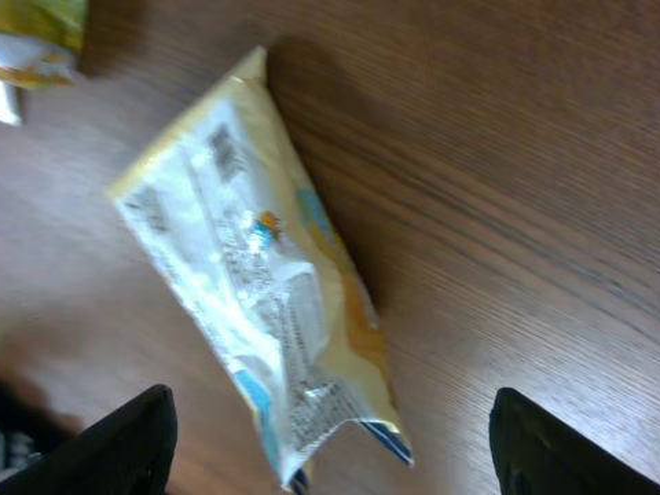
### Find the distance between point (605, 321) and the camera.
21.5 cm

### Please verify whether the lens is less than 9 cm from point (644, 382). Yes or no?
no

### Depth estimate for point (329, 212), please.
24.2 cm

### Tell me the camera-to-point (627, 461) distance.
23.6 cm

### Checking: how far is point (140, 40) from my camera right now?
24.4 cm

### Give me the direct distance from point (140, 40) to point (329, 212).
14.1 cm

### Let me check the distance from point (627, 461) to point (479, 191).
16.7 cm

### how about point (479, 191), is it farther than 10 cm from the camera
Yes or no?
yes

